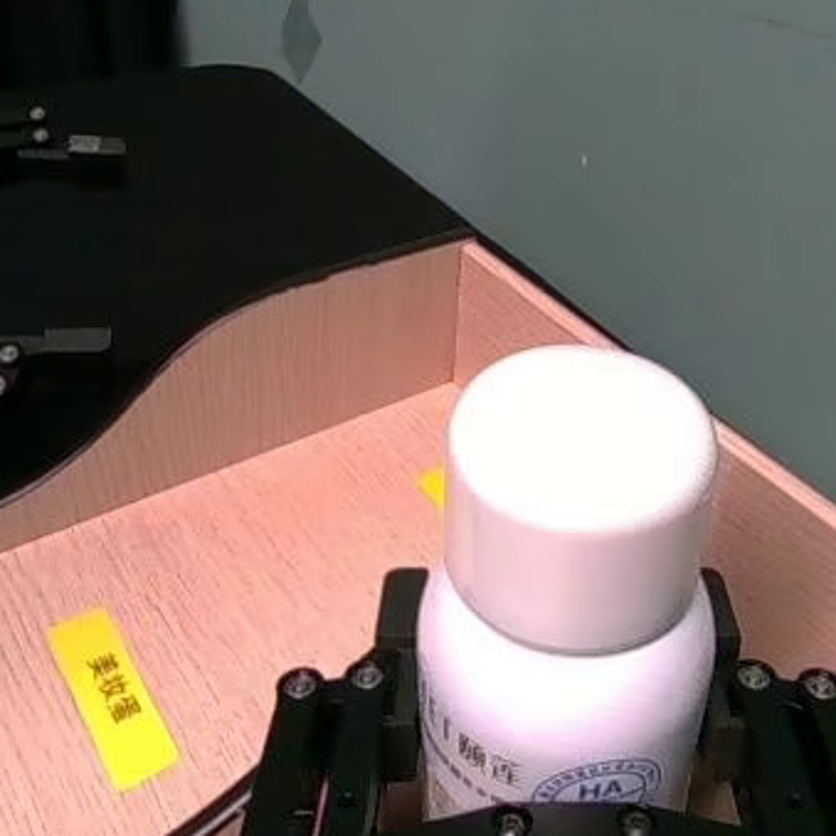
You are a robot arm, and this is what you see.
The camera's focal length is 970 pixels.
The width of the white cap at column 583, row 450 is 27 mm.
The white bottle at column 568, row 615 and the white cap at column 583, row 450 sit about 17 mm from each other.
